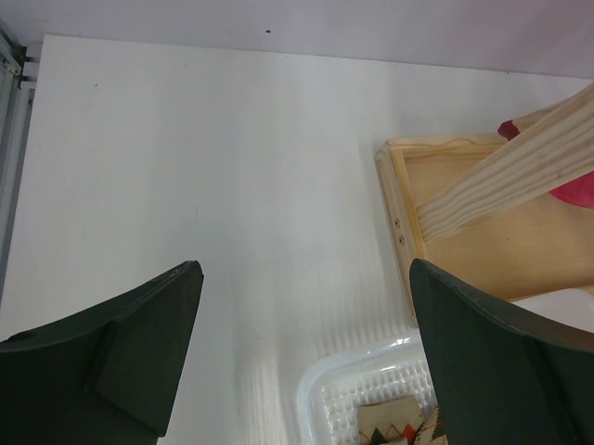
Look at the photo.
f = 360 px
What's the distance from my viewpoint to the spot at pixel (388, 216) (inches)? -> 18.9 in
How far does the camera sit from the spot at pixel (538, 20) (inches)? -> 19.6 in
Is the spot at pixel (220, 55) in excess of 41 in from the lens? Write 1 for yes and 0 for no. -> 0
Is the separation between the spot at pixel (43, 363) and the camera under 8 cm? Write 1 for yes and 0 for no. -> 1
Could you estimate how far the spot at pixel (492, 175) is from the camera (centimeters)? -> 31.0 cm
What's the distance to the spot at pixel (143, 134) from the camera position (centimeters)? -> 45.7 cm
